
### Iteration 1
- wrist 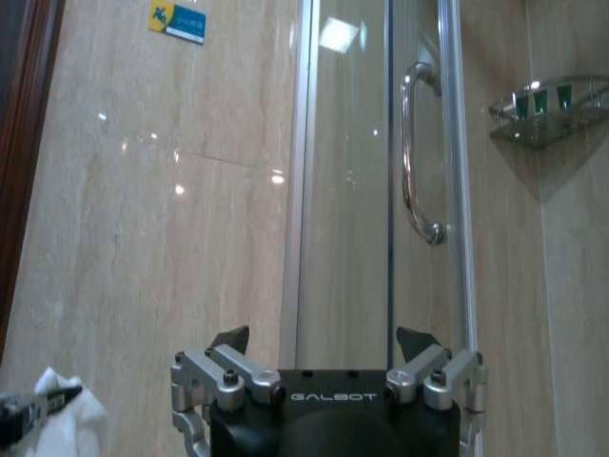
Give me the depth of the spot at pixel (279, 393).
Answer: The camera is 12.4 centimetres from the spot at pixel (279, 393).
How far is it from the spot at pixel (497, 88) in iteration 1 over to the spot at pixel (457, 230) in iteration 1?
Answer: Approximately 98.1 centimetres.
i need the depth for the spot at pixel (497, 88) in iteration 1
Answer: 107.6 centimetres, roughly.

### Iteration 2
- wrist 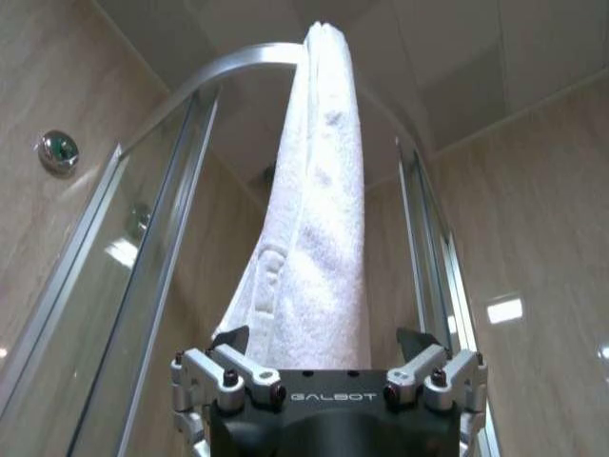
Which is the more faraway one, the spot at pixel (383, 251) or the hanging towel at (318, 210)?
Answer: That's the spot at pixel (383, 251).
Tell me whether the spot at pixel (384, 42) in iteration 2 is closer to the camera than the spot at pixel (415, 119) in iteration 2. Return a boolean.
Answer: True
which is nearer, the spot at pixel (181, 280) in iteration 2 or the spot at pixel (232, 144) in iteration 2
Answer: The spot at pixel (181, 280) in iteration 2 is closest.
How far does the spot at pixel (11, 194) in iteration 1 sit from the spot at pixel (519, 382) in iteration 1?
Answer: Best guess: 129.8 centimetres.
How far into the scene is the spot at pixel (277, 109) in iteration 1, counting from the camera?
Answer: I'd say 78.0 centimetres.
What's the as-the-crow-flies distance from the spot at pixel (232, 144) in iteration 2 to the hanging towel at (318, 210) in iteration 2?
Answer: The distance is about 107.2 centimetres.
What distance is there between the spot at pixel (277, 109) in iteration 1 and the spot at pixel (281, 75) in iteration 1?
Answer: About 7.2 centimetres, straight-line.
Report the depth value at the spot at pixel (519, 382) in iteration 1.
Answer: Depth: 92.8 centimetres.
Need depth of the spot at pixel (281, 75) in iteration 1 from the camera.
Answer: It's about 79.6 centimetres away.
